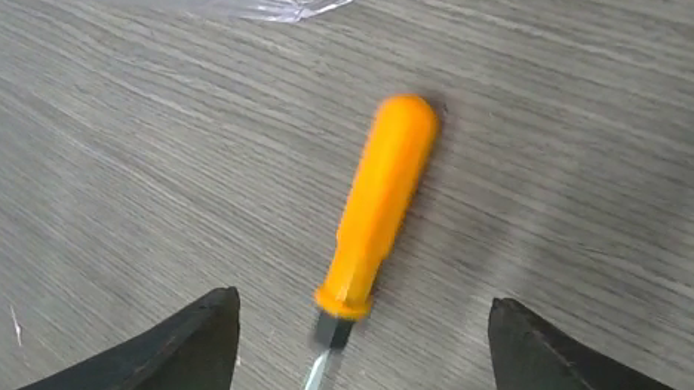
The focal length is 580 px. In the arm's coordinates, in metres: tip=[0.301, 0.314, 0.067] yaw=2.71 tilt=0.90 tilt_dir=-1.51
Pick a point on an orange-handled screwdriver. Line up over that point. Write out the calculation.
Orange-handled screwdriver: at (378, 197)
Going straight down, the gripper lands at: (440, 275)
Error right in the picture ≈ -0.014 m
Error up in the picture ≈ 0.026 m
Picture right, in the arm's axes = (cos(yaw), sin(yaw)) = (cos(2.71), sin(2.71)) = (-0.908, 0.418)
Picture up, in the arm's axes = (-sin(yaw), cos(yaw)) = (-0.418, -0.908)
Move = error right × picture right + error up × picture up = -0.014 × (-0.908, 0.418) + 0.026 × (-0.418, -0.908) = (0.002, -0.029) m
New position = tip + move = (0.301, 0.314) + (0.002, -0.029) = (0.303, 0.285) m
Length of the move = √(0.002² + (-0.029)²) = 0.029 m
Lined up before the move (within 0.02 m)? 0.029 ≥ 0.02, so no
